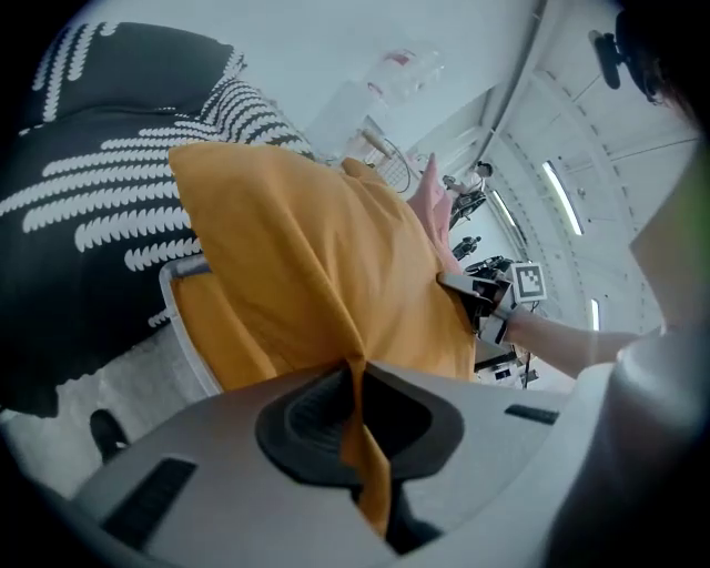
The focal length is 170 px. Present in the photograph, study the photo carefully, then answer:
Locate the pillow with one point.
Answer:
(300, 266)

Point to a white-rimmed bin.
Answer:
(178,323)

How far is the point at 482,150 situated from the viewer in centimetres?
307.5

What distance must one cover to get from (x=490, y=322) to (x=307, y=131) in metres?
1.26

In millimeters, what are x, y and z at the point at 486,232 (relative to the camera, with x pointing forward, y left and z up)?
(4590, -4420, 1578)

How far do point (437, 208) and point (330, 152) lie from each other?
35.97 inches

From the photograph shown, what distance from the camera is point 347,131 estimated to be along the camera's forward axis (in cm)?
71.5

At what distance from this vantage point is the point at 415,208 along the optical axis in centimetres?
87.2

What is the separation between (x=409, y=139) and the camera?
4.918 ft

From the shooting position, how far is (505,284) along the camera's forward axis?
230 millimetres

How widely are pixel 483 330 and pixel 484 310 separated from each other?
0.119 feet

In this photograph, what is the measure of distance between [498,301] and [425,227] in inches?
26.97

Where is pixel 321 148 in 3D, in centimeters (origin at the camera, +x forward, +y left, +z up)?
(81.6, 18.4, 76.6)

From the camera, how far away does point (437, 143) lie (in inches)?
87.34

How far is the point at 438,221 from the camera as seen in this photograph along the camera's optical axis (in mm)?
1235

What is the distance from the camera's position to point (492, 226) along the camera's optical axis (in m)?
4.46
